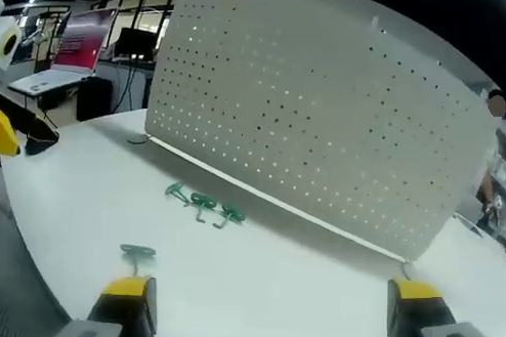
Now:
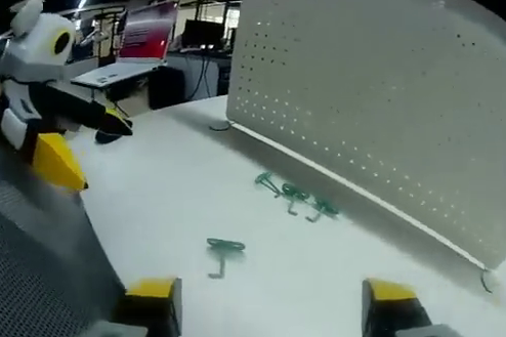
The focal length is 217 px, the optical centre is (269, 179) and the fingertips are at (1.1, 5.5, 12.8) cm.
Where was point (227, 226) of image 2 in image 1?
[140, 232]
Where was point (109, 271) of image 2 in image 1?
[37, 281]
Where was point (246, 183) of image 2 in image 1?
[157, 194]
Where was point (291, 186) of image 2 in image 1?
[200, 196]
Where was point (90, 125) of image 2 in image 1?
[24, 130]
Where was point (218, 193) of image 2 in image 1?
[132, 203]
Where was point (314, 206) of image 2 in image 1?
[221, 213]
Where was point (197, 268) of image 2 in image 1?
[113, 273]
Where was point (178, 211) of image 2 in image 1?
[96, 220]
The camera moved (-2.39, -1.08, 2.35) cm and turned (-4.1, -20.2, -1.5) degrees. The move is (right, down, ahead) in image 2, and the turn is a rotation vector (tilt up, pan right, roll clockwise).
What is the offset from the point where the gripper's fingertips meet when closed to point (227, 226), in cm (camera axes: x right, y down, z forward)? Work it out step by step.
In image 1: (140, 232)
Lens distortion: too large to triangulate
Depth ≈ 26.9 cm
Right of the camera ≈ -5.3 cm
Down from the camera ≈ 6.0 cm
From the fingertips = (right, down, depth) - fingertips = (-5.3, 6.0, 26.9) - (1.1, 5.5, 12.8) = (-6.4, 0.5, 14.1) cm
Would closing now pinch that exact spot? no
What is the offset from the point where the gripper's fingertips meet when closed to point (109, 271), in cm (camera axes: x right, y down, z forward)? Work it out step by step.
In image 1: (37, 281)
Lens distortion: too large to triangulate
Depth ≈ 17.5 cm
Right of the camera ≈ -17.7 cm
Down from the camera ≈ 10.2 cm
From the fingertips = (right, down, depth) - fingertips = (-17.7, 10.2, 17.5) - (1.1, 5.5, 12.8) = (-18.8, 4.7, 4.7) cm
Would closing now pinch that exact spot? no
